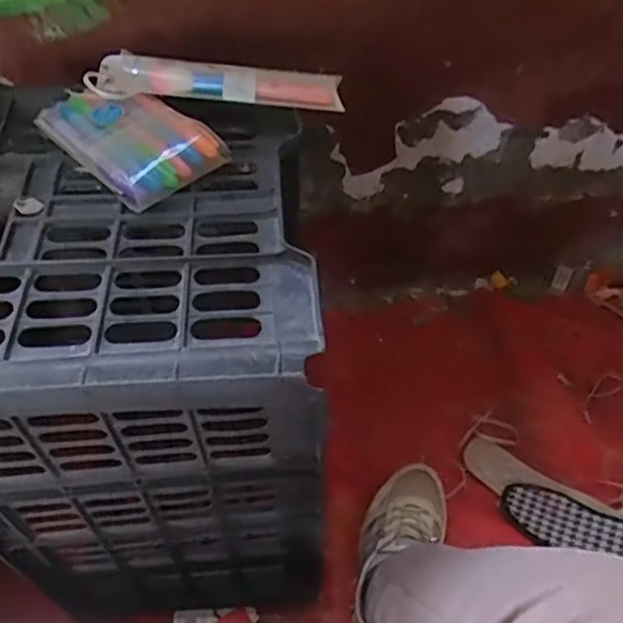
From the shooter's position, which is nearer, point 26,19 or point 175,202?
point 175,202

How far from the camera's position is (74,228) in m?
0.457

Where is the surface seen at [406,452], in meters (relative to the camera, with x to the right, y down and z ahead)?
(0.127, 0.188, 0.848)

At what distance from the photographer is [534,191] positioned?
957 millimetres

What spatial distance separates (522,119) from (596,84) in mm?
125

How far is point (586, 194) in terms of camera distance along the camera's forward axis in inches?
38.56

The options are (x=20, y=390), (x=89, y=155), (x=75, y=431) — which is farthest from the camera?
(x=89, y=155)

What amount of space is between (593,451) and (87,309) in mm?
721

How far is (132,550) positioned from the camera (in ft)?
1.923

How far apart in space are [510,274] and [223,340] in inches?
30.14

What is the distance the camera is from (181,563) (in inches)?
24.37

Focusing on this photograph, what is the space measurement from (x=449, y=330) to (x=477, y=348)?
5.5 centimetres

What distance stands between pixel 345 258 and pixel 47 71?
491 mm

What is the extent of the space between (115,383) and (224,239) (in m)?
0.140

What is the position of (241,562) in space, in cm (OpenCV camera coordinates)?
(-7.0, 24.9, 63.0)

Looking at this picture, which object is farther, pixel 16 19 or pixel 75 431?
pixel 16 19

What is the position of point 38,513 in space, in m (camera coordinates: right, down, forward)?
(-0.216, 0.159, 0.500)

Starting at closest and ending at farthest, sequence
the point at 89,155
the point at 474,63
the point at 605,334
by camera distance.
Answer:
1. the point at 89,155
2. the point at 474,63
3. the point at 605,334

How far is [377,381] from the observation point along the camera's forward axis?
93.5 centimetres

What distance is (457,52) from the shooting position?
82.3cm

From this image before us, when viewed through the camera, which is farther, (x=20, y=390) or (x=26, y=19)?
(x=26, y=19)

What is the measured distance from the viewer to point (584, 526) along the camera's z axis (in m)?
0.758

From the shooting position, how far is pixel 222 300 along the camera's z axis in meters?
0.418
